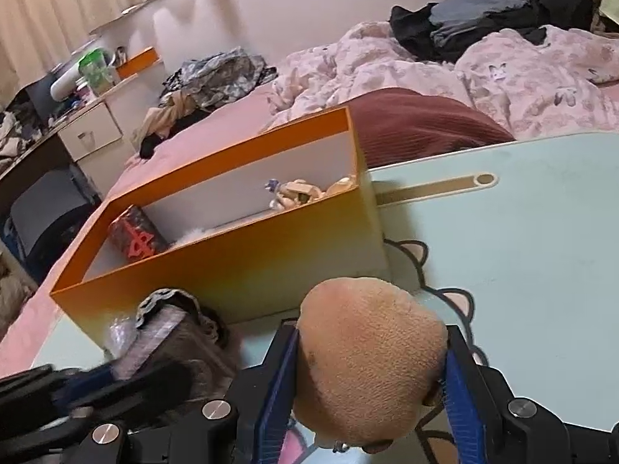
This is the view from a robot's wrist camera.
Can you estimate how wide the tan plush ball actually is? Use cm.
Close to 4.2 cm.
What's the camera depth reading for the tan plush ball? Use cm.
The tan plush ball sits about 10.1 cm away.
